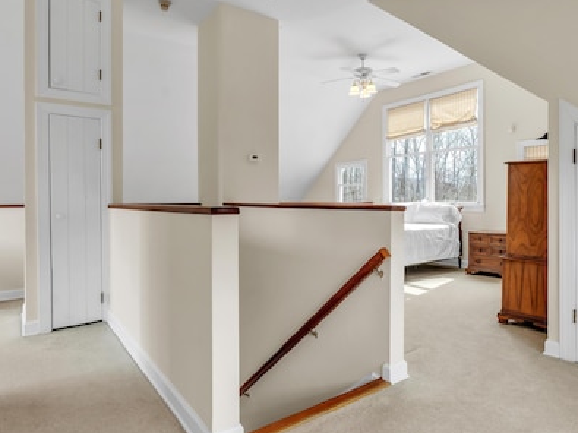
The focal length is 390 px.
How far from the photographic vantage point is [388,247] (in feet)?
8.28

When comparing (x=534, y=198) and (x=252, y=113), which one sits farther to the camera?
(x=252, y=113)

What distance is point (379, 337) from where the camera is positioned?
254 centimetres

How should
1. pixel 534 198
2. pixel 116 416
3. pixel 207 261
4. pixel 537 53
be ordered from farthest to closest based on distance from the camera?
pixel 534 198
pixel 537 53
pixel 116 416
pixel 207 261

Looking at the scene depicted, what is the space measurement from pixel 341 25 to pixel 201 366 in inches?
166

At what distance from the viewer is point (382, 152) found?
773cm

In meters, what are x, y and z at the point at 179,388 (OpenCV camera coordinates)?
(-0.57, 0.90, 2.11)

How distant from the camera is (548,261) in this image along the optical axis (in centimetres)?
283

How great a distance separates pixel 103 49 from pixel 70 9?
370mm

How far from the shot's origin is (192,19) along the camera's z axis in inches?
179

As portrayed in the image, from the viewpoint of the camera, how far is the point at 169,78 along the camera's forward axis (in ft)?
17.3

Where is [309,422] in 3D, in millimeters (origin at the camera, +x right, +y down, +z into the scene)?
(113, 1052, 2030)

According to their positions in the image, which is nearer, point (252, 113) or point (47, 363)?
point (47, 363)

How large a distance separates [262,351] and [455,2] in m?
2.98

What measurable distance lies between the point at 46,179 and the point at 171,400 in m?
2.21

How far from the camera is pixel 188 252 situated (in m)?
1.94

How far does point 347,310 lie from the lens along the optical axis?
269cm

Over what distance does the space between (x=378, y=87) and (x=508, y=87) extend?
2.39m

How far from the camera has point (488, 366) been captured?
261cm

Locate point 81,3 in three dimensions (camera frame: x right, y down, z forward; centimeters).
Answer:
(-178, -184, 339)

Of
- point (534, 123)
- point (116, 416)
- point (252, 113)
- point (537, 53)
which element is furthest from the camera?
point (534, 123)

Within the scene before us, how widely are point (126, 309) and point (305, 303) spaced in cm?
140

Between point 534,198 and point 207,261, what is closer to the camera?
point 207,261
